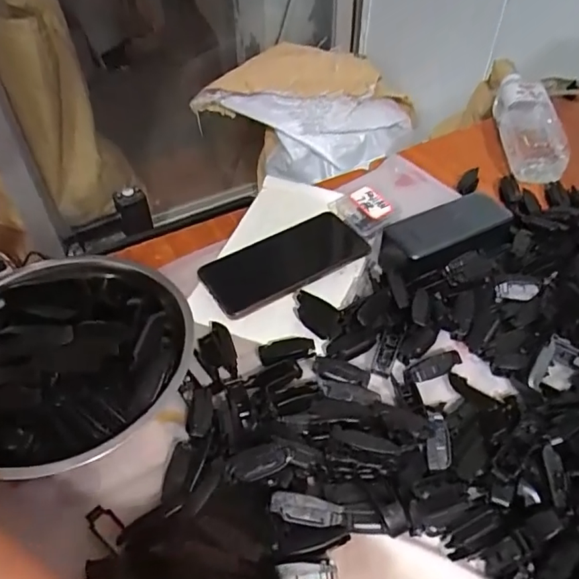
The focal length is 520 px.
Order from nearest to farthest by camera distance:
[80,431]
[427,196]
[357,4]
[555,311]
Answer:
[80,431], [555,311], [427,196], [357,4]

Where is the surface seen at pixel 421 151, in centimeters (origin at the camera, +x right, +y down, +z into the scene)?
(17.7, -18.6, 69.6)

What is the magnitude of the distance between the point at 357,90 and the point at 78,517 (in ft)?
3.227

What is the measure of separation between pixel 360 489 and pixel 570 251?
13.38 inches

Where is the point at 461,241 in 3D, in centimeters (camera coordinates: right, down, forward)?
(16.6, -4.6, 49.7)

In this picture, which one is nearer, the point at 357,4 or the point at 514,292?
the point at 514,292

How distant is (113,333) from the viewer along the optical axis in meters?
0.408

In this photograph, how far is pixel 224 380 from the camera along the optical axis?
43.7 centimetres

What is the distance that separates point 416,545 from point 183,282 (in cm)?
31.1

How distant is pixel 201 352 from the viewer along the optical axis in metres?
0.456

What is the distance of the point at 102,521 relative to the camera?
1.186ft

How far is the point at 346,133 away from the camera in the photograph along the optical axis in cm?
113.6

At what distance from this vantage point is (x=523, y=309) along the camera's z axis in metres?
0.469

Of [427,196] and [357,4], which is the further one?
[357,4]

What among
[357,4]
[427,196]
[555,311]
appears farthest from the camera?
[357,4]

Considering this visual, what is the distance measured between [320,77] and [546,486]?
0.956 m

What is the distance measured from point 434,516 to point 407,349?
0.141 meters

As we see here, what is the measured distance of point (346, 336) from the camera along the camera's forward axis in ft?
1.496

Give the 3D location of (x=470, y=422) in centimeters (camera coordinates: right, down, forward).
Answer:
(14.1, 10.4, 40.2)

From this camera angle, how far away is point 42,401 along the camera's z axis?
1.264 feet

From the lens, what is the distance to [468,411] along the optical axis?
408 mm

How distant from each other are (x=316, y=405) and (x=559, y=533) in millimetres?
184

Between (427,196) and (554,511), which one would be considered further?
(427,196)
